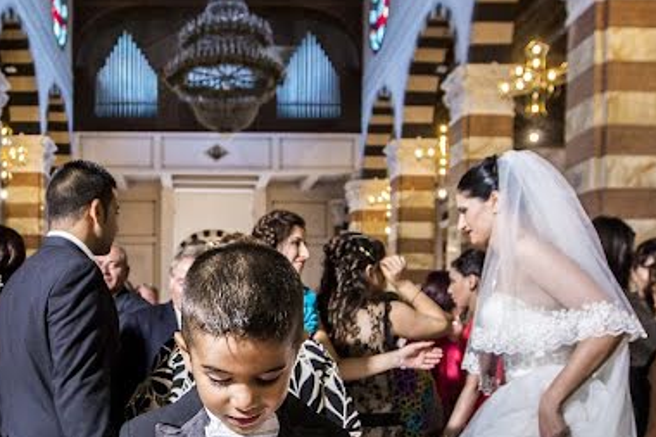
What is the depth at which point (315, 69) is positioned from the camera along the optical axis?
1762cm

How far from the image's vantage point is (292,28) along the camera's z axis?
58.1 feet

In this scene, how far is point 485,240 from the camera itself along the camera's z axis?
2517mm

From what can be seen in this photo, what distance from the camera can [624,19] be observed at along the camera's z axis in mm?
6103

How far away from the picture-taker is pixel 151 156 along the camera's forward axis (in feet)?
55.0

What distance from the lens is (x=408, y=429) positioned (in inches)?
121

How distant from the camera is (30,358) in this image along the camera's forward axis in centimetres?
193

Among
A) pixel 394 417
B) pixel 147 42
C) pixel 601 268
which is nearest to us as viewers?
pixel 601 268

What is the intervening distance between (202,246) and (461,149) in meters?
7.30

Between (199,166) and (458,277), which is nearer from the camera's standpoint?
(458,277)

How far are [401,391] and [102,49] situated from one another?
50.4 ft

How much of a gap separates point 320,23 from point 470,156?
919 centimetres

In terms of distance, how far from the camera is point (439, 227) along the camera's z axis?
40.5ft

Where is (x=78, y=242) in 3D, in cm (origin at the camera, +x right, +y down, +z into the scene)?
(-71, 7, 200)

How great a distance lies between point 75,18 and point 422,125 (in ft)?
27.9

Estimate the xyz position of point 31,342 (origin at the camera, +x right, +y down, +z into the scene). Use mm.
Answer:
(-816, 343, 1919)

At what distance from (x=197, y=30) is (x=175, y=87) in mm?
1383

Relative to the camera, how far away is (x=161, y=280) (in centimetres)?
1852

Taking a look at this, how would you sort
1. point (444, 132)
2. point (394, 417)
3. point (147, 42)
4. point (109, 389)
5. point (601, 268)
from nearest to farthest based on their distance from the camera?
point (109, 389) < point (601, 268) < point (394, 417) < point (444, 132) < point (147, 42)

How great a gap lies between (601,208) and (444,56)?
6593mm

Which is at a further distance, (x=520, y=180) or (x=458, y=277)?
(x=458, y=277)

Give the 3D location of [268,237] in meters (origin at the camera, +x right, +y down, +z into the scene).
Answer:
(-0.25, 0.08, 2.92)

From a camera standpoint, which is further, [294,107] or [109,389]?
[294,107]
